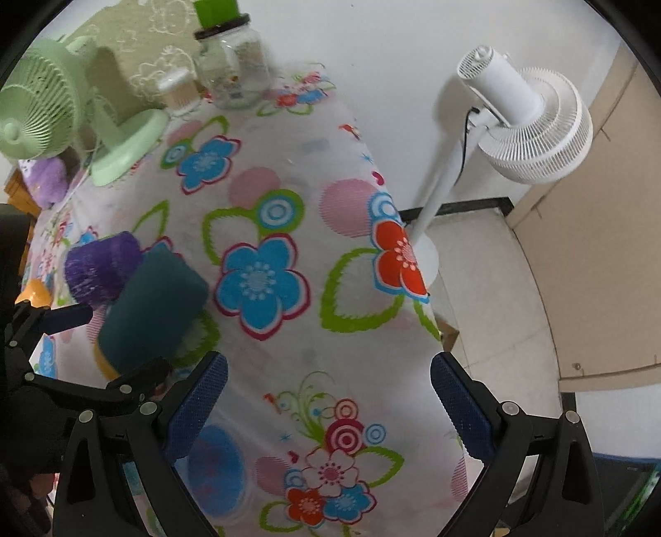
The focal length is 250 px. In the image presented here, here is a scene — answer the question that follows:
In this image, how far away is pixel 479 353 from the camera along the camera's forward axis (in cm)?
87.7

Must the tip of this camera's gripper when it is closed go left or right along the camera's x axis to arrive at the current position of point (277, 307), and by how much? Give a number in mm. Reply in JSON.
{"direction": "left", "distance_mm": 40}

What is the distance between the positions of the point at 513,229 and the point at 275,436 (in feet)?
4.332

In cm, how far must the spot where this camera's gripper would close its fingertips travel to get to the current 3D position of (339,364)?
5.3

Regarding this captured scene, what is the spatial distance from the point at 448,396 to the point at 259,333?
0.461 ft

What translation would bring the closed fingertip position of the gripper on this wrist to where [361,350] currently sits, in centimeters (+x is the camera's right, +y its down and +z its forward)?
(2.3, 1.3, 5.0)

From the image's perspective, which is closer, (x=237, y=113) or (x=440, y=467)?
(x=440, y=467)

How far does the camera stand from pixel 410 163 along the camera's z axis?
677 mm

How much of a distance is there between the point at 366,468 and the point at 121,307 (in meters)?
0.218

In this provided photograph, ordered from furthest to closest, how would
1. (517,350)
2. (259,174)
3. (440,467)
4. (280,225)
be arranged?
1. (517,350)
2. (259,174)
3. (280,225)
4. (440,467)

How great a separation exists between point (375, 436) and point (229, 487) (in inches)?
5.01

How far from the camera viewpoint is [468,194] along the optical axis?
92.4 cm

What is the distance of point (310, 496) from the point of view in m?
0.143

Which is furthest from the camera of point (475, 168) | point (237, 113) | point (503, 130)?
point (475, 168)

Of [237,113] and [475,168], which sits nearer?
[237,113]

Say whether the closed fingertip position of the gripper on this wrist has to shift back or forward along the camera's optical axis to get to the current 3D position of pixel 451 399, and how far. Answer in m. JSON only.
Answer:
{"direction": "back", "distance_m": 0.042}

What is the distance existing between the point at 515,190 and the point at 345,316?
47.03 inches

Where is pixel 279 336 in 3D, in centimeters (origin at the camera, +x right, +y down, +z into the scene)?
(-3.6, 4.0, 18.5)

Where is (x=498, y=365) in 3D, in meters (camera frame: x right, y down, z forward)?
(0.712, 0.346, 0.852)

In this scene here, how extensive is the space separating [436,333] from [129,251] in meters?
0.276

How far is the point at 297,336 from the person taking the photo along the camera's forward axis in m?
0.184

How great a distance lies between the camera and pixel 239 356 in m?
0.181

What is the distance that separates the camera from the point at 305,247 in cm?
20.7

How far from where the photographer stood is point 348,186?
0.227 meters

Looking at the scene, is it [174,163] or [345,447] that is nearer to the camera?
[345,447]

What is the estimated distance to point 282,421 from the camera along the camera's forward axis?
16.4cm

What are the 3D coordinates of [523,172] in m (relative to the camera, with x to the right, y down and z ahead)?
(0.353, -0.200, 0.327)
